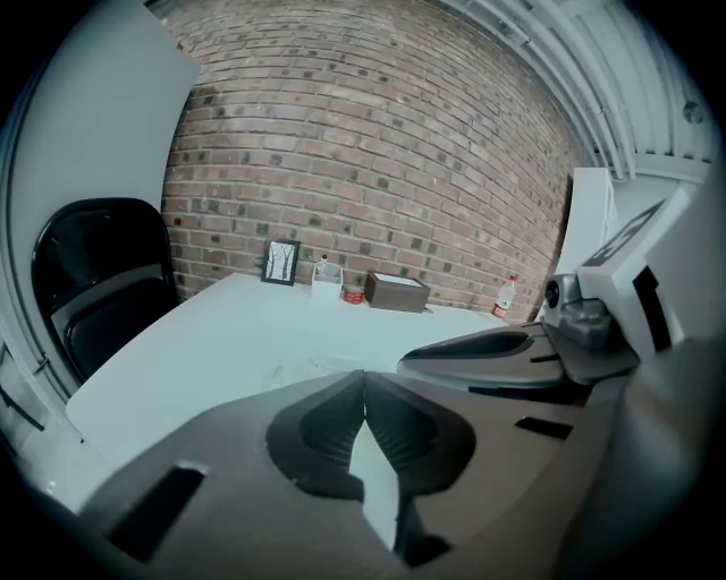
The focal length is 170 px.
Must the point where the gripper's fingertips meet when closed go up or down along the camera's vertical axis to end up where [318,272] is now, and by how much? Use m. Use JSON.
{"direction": "up", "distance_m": 0.103}

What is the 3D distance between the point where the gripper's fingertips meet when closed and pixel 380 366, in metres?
0.217

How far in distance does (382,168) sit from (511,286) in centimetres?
69.8

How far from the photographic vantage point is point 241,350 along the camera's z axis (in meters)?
0.246

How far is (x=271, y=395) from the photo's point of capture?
0.202 ft

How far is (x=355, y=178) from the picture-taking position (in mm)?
507

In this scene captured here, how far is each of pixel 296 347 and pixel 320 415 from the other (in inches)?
10.52

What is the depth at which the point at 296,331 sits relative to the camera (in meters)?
0.343

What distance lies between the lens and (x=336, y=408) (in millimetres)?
71

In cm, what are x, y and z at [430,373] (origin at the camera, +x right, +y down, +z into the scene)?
(3.9, 5.1, 9.1)

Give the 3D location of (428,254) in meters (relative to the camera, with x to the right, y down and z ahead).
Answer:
(0.258, -0.133, 0.651)

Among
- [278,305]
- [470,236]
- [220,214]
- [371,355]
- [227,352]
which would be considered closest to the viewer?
[227,352]

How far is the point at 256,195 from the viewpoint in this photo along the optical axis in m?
0.465

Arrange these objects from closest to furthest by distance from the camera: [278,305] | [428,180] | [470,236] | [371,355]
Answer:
[371,355]
[278,305]
[428,180]
[470,236]

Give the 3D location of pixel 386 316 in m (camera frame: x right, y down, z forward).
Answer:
(0.069, 0.088, 0.508)

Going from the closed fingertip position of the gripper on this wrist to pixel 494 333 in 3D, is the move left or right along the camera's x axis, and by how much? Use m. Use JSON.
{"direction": "right", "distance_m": 0.090}

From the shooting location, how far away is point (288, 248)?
1.742 feet

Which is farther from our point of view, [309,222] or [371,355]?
[309,222]

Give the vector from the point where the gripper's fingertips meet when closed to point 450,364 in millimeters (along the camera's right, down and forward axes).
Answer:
(42, -9, -23)

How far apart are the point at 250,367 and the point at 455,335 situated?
0.527 m

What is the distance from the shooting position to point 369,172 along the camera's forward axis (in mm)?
508

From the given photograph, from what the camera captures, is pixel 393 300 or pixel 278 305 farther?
pixel 393 300

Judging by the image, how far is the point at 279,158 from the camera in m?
0.437

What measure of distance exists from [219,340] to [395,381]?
322 mm

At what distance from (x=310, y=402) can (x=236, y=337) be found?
305 millimetres

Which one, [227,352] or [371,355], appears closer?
[227,352]

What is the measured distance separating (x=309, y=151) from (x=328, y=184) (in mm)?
128
